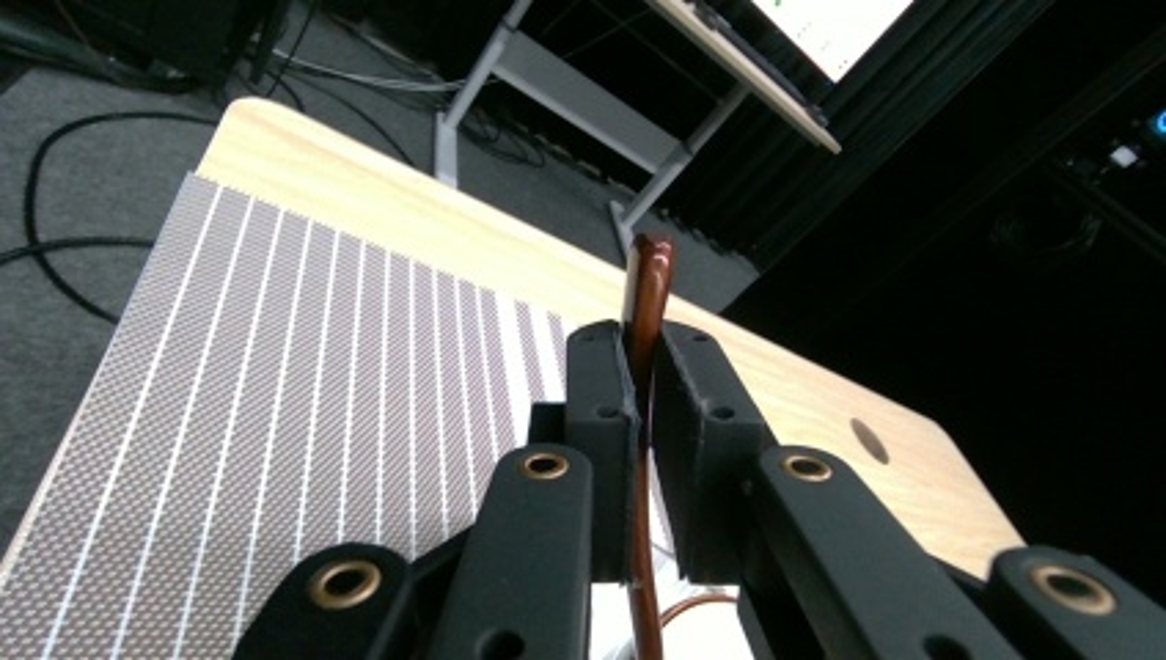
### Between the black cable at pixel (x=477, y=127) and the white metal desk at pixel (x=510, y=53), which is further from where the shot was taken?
the black cable

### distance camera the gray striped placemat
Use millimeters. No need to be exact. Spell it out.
two hundred sixteen millimetres

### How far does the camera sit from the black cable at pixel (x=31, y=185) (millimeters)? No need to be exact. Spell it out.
nine hundred thirty-eight millimetres

